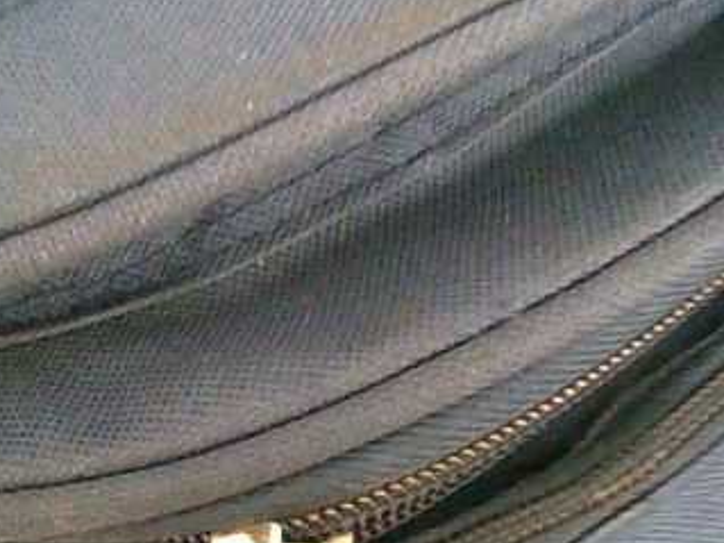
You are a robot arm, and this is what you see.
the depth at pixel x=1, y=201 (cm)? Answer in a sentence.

The estimated depth of pixel x=1, y=201 from the camera is 8.2 cm.

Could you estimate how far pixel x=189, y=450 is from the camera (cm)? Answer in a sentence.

The camera's distance to pixel x=189, y=450 comes out to 9.3 cm.

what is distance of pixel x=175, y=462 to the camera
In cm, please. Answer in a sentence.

Pixel x=175, y=462 is at a depth of 9.3 cm.

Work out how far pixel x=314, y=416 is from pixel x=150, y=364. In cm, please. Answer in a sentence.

Going straight from pixel x=314, y=416 to pixel x=150, y=364 covers 1.9 cm.

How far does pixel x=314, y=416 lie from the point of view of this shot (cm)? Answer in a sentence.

The distance between the lens and pixel x=314, y=416 is 9.4 cm.

